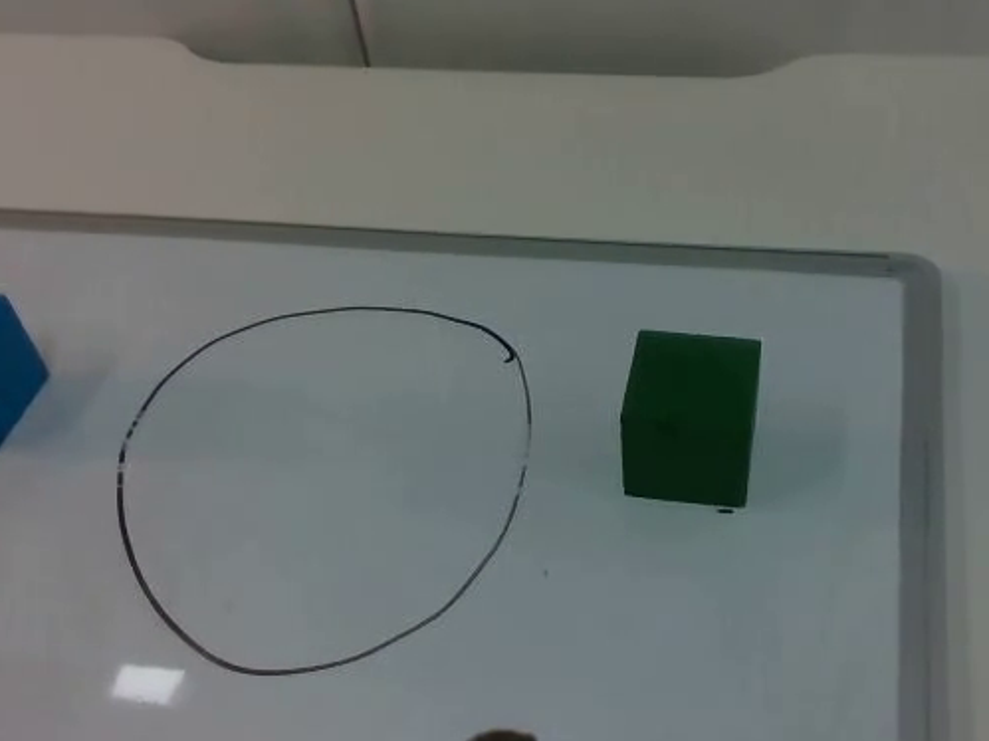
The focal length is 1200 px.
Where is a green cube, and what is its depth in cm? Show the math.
Pixel: (690, 421)
Opposite edges: (680, 502), (695, 336)
Apparent size = √((695 - 680)² + (502 - 336)²) = 167 px
Actual size ≈ 6.6 cm
Distance = focal length · actual size / apparent size = 1200 · 6.6 / 167 = 47.4 cm
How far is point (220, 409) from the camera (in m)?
0.55
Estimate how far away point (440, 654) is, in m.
0.45
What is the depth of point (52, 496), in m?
0.52
